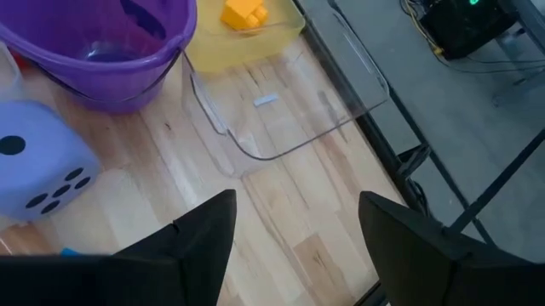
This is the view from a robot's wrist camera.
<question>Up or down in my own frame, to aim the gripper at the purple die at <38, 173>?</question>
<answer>Go down.</answer>
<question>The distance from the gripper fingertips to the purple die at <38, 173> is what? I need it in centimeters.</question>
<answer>That's about 22.6 centimeters.</answer>
